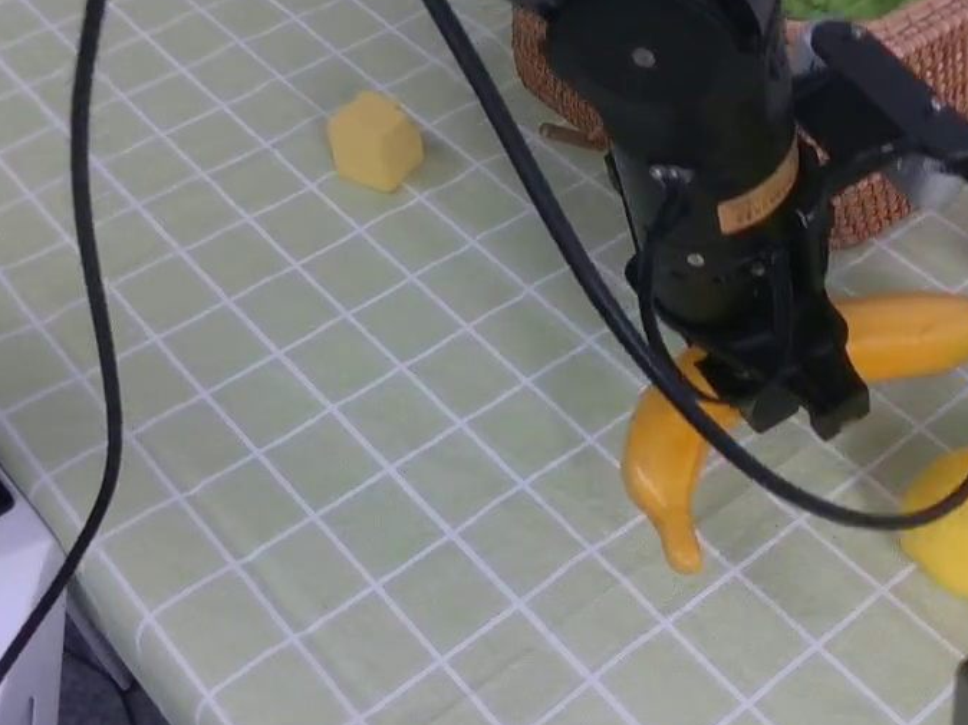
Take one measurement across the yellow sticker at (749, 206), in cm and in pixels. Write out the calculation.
Physical size: about 3.1 cm
Edges: (721, 231), (797, 164)
Size in pixels = sqrt((797 - 721)^2 + (231 - 164)^2) = 101 px
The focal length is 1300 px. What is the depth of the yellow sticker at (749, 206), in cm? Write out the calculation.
Depth = focal length * physical size / size in pixels = 1300 * 3.1 / 101 = 39.9 cm
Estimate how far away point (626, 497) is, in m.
0.580
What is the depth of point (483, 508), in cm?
57.9
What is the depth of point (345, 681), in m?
0.526
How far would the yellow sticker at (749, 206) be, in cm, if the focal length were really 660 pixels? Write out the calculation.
Depth = focal length * physical size / size in pixels = 660 * 3.1 / 101 = 20.3 cm
